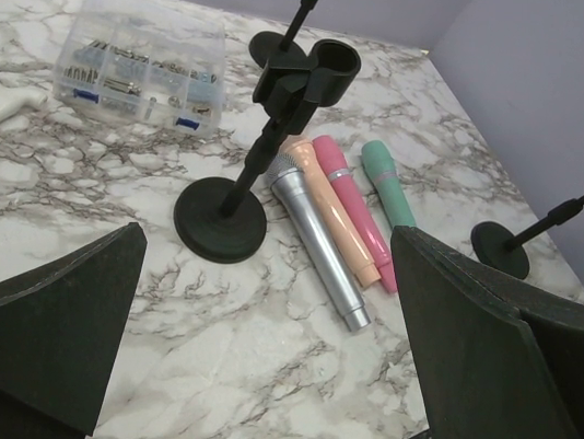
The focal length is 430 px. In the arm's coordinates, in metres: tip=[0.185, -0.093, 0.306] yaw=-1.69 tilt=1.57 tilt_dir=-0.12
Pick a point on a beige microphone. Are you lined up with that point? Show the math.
Beige microphone: pixel (349, 243)
Where the gripper would land if it went straight down: (132, 413)
Error right in the image ≈ 0.215 m
Error up in the image ≈ 0.206 m
Image right, in the arm's axes = (cos(yaw), sin(yaw)) = (cos(-1.69), sin(-1.69)) = (-0.119, -0.993)
Image up, in the arm's axes = (-sin(yaw), cos(yaw)) = (0.993, -0.119)
Move = error right · image right + error up · image up = 0.215 · (-0.119, -0.993) + 0.206 · (0.993, -0.119) = (0.179, -0.238) m
Goal = tip + move = (0.185, -0.093) + (0.179, -0.238) = (0.364, -0.331) m
Distance to move = √(0.179² + (-0.238)²) = 0.298 m
Lined up (within 0.02 m)? 0.298 ≥ 0.02, so no
